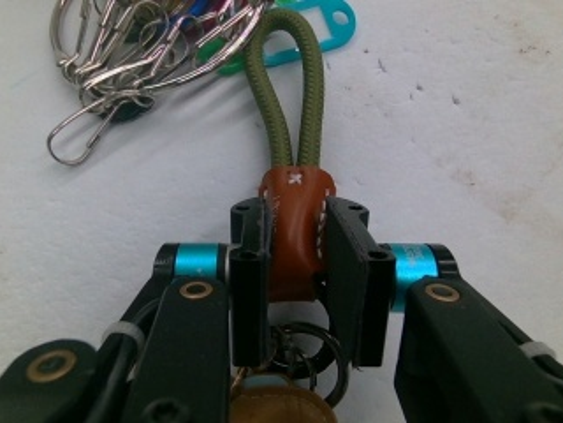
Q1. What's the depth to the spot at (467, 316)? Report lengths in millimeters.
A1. Roughly 66 mm from the viewpoint.

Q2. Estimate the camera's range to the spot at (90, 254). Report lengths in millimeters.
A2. It's roughly 117 mm from the lens.

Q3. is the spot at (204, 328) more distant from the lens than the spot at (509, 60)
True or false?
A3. False.

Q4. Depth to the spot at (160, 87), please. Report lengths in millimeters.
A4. Estimated at 127 mm.

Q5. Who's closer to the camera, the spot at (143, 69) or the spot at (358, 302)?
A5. It looks like the spot at (358, 302) is nearer.

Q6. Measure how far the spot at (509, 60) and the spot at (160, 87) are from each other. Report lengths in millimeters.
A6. About 135 mm.

